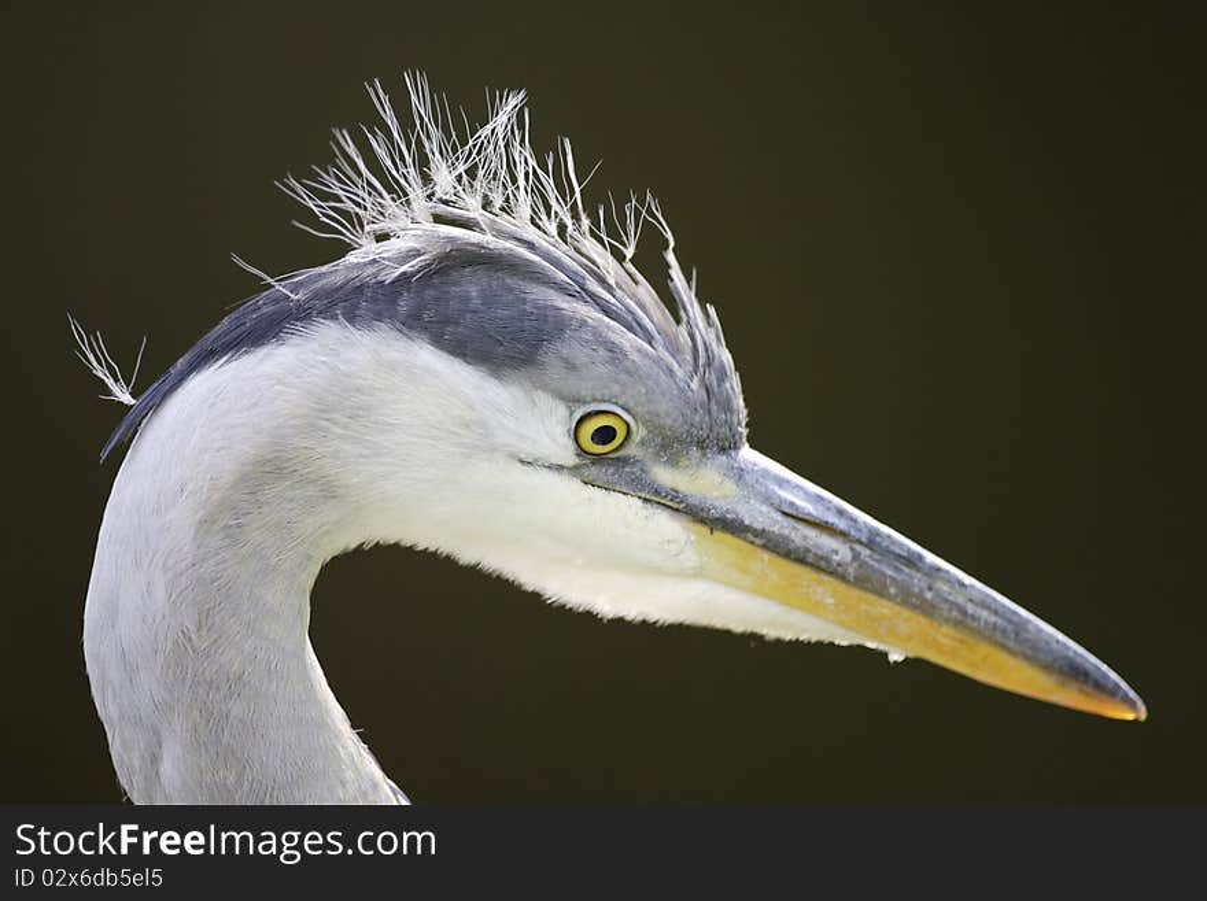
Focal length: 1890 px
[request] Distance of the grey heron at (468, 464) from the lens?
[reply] about 46.3 cm
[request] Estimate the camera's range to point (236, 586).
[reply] about 45.5 cm
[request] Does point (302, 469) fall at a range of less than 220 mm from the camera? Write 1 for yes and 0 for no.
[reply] 0
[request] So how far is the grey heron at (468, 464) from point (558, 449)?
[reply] about 2.3 cm
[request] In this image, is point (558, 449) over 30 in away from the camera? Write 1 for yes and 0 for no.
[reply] 0
